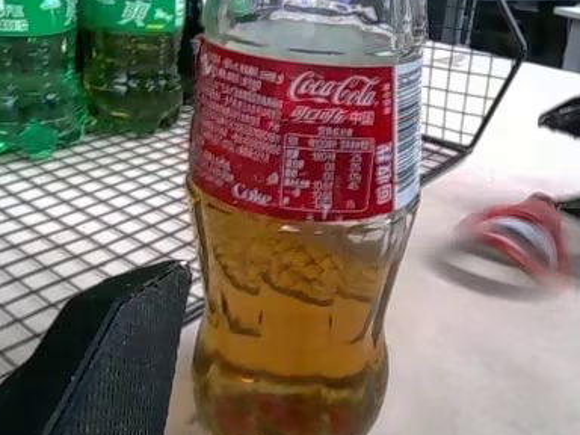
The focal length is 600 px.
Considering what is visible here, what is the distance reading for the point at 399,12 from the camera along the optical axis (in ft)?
0.401

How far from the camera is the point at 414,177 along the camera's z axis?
138 millimetres

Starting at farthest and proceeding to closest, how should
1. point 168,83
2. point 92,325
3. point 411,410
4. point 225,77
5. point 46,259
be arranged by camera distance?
point 168,83
point 46,259
point 411,410
point 225,77
point 92,325

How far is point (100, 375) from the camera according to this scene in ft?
0.224

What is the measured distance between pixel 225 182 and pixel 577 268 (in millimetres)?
185

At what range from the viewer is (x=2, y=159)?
0.337m

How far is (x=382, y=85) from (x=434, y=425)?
4.15 inches

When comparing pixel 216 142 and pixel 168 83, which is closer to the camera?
pixel 216 142

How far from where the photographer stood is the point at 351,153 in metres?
0.126

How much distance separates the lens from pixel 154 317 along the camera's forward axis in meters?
0.086

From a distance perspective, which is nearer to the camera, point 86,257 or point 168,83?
point 86,257

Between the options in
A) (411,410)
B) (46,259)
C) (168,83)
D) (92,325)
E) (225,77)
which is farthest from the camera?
(168,83)

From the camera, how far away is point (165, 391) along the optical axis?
0.090 m

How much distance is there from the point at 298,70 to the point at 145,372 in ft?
0.220

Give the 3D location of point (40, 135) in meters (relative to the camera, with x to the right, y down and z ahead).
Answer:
(-0.134, -0.044, 0.334)

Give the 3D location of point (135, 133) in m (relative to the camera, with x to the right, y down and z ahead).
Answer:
(-0.095, -0.052, 0.381)

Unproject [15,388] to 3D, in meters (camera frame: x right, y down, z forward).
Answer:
(-0.029, 0.018, 0.065)

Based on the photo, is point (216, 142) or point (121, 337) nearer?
point (121, 337)

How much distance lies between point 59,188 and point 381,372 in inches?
8.25

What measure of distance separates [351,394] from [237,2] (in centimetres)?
9.9

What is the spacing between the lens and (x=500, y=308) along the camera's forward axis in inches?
8.95

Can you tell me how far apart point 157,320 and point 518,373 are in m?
0.149

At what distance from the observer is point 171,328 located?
9.2 cm
